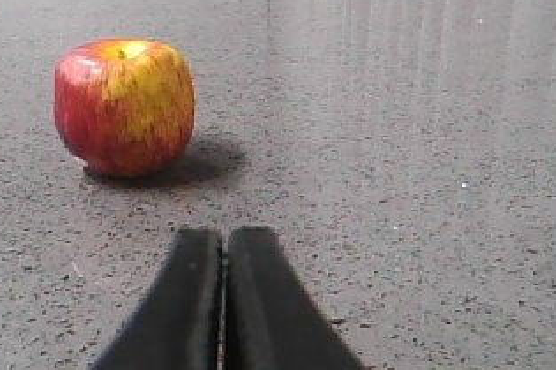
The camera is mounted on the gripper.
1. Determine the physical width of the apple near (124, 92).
About 6.9 centimetres
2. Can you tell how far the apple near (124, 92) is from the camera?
About 41.7 centimetres
